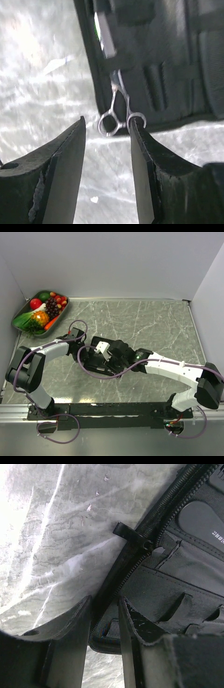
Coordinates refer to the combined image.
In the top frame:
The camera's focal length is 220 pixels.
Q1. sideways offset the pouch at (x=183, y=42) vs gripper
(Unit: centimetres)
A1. right 8.3 centimetres

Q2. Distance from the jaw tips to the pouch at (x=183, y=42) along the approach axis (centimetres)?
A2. 13.0 centimetres

